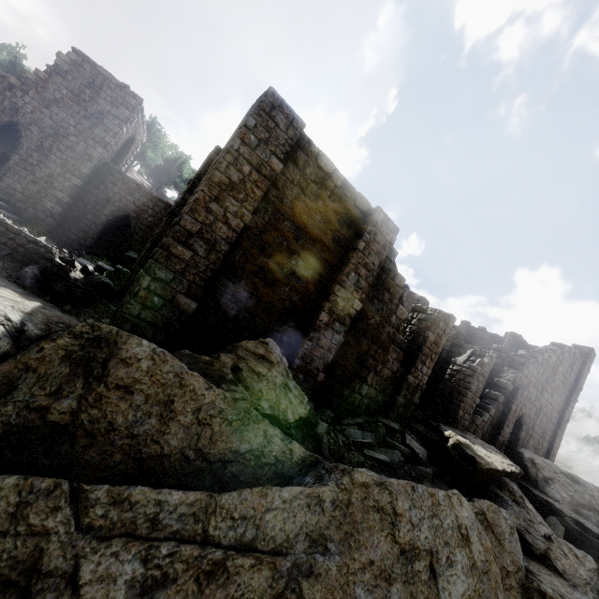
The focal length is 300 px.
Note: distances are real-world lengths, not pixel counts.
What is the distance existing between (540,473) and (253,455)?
18104mm

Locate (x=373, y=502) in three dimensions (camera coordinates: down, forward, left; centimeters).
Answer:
(390, 576, -143)

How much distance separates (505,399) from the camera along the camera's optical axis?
17.7 metres

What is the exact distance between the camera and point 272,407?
6238 mm

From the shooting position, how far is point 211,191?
724 cm

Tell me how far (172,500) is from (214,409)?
60.0 inches

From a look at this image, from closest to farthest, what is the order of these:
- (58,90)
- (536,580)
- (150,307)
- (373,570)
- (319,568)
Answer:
1. (319,568)
2. (373,570)
3. (150,307)
4. (536,580)
5. (58,90)

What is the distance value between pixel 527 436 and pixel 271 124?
2474 cm

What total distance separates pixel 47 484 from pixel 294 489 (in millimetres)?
3462

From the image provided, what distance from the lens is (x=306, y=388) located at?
31.0 ft

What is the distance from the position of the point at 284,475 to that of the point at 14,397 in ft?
14.8

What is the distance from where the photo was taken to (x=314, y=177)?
890 centimetres

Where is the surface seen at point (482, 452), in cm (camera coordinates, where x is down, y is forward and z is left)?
(536, 1048, -641)

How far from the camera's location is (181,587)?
149 inches

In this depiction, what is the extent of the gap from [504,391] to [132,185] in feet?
89.0

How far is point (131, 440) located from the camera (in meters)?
4.78

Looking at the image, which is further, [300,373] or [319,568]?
[300,373]

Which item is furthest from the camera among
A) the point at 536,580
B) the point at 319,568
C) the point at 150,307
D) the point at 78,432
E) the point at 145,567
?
the point at 536,580

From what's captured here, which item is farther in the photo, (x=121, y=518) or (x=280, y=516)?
(x=280, y=516)

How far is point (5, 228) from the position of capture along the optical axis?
276 inches

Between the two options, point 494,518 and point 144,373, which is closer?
point 144,373

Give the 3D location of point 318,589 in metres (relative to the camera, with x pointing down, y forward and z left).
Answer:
(4.41, 4.55, -0.29)

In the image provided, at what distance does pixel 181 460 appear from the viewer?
5.08 m
